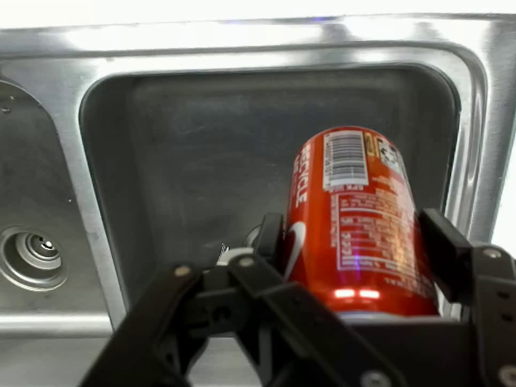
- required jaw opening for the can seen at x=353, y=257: 0.049 metres
